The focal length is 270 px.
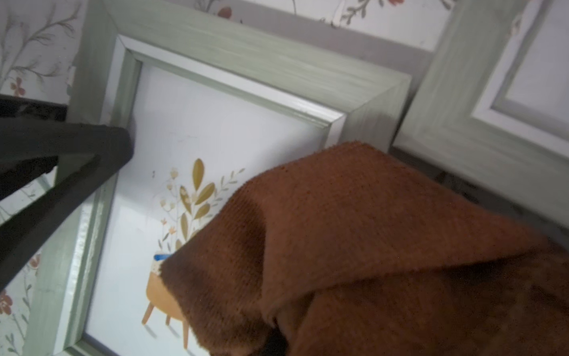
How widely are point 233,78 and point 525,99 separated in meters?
0.107

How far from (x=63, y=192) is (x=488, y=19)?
174mm

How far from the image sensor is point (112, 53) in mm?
135

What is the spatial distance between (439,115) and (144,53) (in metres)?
0.131

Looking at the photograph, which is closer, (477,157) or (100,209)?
(477,157)

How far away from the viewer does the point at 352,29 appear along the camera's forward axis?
0.106 metres

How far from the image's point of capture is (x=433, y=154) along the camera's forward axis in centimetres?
8.9

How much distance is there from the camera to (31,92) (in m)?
0.175

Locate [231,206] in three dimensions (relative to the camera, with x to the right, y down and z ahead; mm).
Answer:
(-18, 9, 97)

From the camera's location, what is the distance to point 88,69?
13.6cm

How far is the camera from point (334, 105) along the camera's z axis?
0.334 feet

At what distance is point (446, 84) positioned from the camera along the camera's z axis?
3.46 inches

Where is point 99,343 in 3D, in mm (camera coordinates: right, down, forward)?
(-108, 90, 170)

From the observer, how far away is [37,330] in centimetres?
17.0

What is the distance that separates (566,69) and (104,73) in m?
0.186

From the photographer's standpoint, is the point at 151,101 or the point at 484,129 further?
the point at 151,101

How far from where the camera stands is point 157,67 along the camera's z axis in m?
0.134

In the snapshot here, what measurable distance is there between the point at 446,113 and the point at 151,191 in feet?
0.460

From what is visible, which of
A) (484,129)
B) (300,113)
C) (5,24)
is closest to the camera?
(484,129)

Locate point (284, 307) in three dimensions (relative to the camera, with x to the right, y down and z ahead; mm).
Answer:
(0, 31, 70)

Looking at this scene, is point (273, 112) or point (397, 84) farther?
point (273, 112)

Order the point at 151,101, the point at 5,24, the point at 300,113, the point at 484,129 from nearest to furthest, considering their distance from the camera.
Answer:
the point at 484,129 → the point at 300,113 → the point at 151,101 → the point at 5,24

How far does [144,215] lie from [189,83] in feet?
0.228
